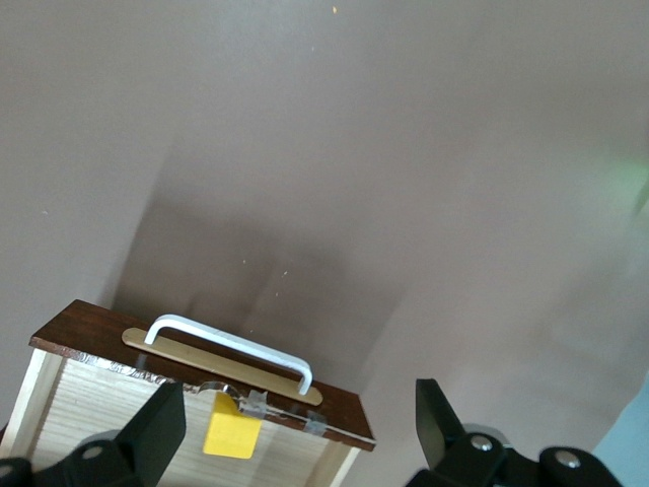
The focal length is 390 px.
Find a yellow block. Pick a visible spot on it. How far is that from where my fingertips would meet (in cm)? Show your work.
Where the fingertips would meet: pixel (301, 388), depth ≈ 16.4 cm
Yellow block: pixel (231, 439), depth ≈ 38.2 cm
Forward = object depth - fingertip depth = 38.2 - 16.4 = 21.8 cm
Right of the fingertips ≈ -8.3 cm
Down from the fingertips ≈ 13.1 cm
Straight-line distance = sqrt(forward^2 + right^2 + down^2) = sqrt(21.8^2 + (-8.3)^2 + 13.1^2) = 26.8 cm
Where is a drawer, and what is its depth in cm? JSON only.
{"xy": [194, 407], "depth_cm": 42.2}
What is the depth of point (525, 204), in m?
0.522
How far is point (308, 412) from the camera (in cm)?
38.4
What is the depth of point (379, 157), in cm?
48.0
